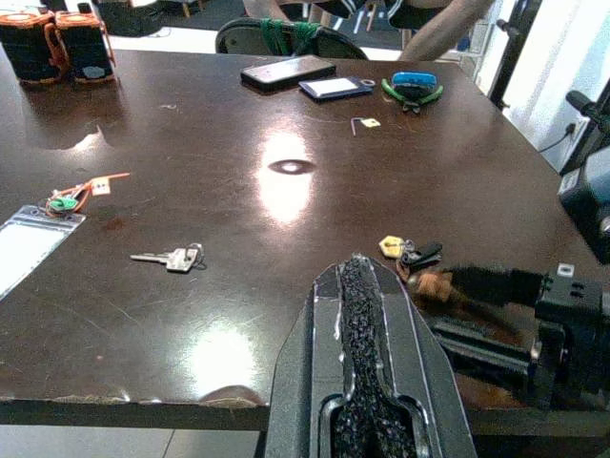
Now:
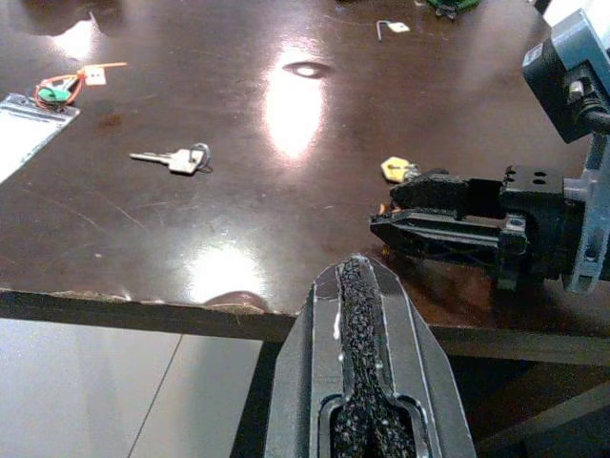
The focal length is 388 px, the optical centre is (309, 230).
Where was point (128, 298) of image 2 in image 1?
[127, 399]
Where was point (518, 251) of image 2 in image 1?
moved
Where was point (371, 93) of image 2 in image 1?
[349, 184]
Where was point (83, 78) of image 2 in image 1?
[90, 189]
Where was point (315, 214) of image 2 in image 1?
[301, 304]
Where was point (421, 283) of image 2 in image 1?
hidden
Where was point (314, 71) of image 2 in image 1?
[296, 167]
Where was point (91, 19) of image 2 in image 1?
[98, 132]
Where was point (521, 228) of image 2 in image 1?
moved
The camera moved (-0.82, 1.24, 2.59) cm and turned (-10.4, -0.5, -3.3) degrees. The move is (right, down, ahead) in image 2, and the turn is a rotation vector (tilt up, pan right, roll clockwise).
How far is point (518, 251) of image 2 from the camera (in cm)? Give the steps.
Match in image 1: it moved, so can't triangulate
Depth ≈ 18.6 cm
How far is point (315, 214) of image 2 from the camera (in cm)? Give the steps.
Match in image 1: (301, 304)
Lens distortion: small
With the camera's turn undone = (301, 304) rotated by (10.4, 0.5, 3.3) degrees = (302, 232)
Parallax in y = 232 − 214 = 18 px
Pixels from centre = 232 − 230 = 2 px
Depth = (focal length × move down − pixels from centre × move ahead) / parallax = (388 × 1.24 − 2 × 2.59) / 18 = (481.12 − 5.18) / 18 = 475.94 / 18 = 26.4 cm
